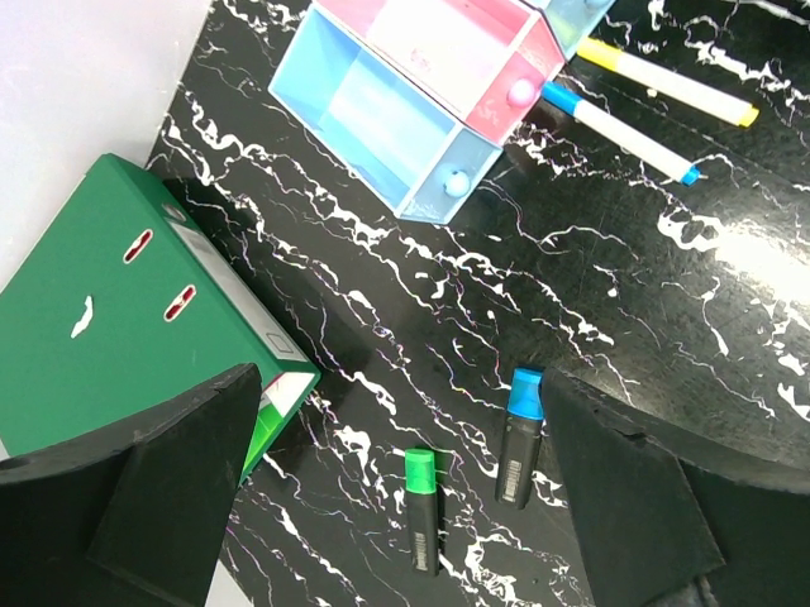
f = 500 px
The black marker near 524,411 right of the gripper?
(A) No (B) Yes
B
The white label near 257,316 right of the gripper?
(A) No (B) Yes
A
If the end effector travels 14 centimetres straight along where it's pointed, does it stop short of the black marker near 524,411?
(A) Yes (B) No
B
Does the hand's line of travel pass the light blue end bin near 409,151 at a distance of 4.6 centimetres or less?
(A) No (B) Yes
A
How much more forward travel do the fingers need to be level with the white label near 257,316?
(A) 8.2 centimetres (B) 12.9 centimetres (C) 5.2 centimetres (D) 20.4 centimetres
D
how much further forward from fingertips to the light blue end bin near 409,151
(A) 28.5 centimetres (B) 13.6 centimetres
A
